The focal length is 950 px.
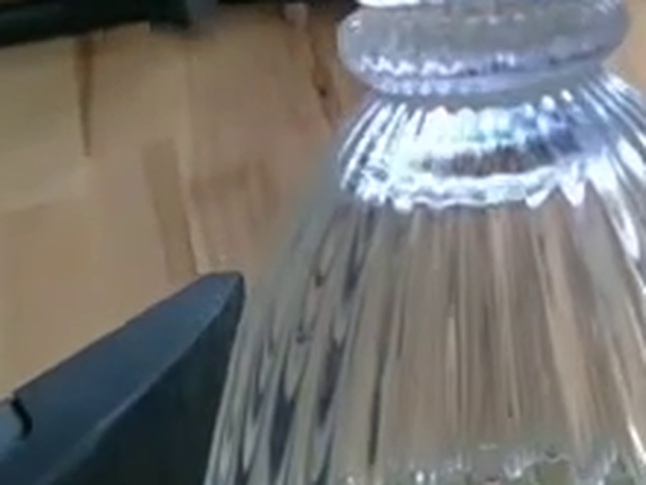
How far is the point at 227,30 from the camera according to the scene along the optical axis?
0.485 metres

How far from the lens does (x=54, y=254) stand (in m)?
0.433

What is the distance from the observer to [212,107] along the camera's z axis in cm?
46.5

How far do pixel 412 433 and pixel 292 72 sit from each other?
404mm

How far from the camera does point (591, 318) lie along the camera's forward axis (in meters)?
0.080

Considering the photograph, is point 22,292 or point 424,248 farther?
point 22,292

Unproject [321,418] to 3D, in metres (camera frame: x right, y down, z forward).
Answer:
(0.000, 0.015, 0.086)

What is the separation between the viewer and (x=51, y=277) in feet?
1.404

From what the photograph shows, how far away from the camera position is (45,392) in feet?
0.262

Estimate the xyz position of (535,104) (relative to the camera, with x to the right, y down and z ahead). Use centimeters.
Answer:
(1.9, -1.2, 8.1)

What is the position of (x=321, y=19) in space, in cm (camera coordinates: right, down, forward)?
(0.0, -11.5, 48.7)

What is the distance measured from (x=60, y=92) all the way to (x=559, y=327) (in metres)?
0.423

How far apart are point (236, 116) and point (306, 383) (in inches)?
15.16

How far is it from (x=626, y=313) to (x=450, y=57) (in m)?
0.027

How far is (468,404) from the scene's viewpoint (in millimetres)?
82

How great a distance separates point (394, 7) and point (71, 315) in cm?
35.9

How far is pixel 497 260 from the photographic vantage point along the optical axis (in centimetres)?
8.1

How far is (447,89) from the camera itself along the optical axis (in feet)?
0.268

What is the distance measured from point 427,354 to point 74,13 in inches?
17.14
